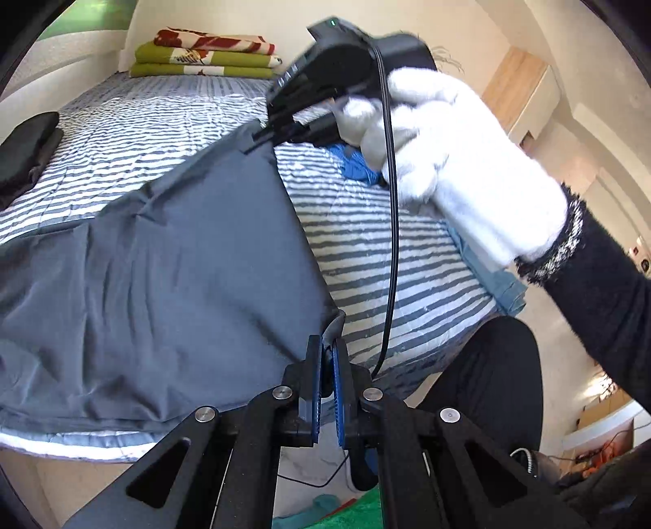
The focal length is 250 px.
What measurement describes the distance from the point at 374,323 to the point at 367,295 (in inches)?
1.55

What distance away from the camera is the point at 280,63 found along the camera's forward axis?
120.7 centimetres

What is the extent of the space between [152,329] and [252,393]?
0.10 meters

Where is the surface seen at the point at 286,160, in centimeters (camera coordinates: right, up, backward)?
(-7.9, 23.3, -47.3)

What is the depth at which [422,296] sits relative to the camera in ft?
1.12

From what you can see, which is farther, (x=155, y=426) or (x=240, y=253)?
(x=240, y=253)

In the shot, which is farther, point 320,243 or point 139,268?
point 320,243

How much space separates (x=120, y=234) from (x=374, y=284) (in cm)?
31.4

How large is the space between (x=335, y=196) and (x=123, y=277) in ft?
1.17

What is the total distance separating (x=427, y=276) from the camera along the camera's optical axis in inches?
14.71

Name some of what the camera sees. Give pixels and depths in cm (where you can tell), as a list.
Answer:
- striped bedspread (366, 252): 36.2 cm
- black cable (394, 244)

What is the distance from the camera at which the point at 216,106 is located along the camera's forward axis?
61.3 centimetres

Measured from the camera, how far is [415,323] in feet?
1.01

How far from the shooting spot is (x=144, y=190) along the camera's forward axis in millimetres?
241

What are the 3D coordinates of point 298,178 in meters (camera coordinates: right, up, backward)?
(-0.049, 0.180, -0.440)

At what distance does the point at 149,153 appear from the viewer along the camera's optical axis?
14.14 inches

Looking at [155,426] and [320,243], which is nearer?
[155,426]

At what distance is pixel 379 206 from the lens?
0.46 metres
